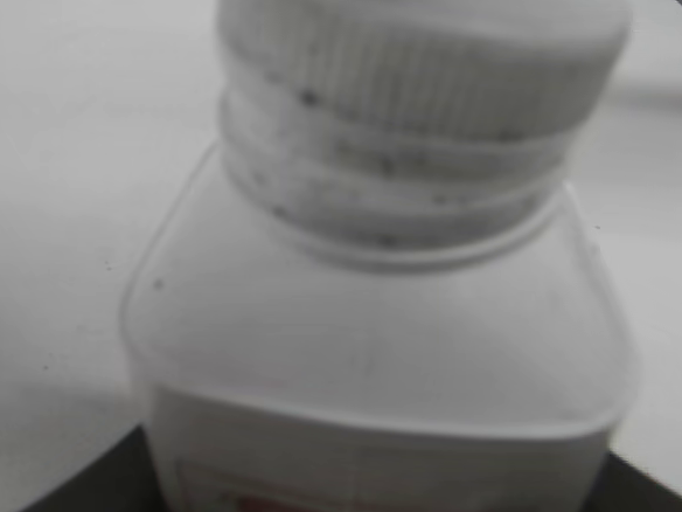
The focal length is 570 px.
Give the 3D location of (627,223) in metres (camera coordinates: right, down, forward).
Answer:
(0.111, -0.013, 0.222)

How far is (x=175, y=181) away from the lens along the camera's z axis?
0.199 metres

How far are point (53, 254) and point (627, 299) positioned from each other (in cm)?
18.0

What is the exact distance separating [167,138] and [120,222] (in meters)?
0.051

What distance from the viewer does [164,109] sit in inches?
9.11

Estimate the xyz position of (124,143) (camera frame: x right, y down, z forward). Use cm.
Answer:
(-7.9, -4.1, 21.0)

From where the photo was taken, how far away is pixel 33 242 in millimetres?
167

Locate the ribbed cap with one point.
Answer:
[432, 63]

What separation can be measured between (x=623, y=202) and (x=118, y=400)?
0.199 metres

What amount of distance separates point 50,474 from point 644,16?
447 millimetres

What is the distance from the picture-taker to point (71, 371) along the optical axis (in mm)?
141

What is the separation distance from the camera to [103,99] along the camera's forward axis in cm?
22.6

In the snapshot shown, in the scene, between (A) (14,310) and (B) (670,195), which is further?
(B) (670,195)

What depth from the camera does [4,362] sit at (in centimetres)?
13.9

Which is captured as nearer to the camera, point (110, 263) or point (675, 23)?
point (110, 263)

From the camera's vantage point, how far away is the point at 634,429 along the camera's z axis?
15.7cm

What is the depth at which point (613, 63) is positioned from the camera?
0.307 m

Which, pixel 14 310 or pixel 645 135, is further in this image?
pixel 645 135
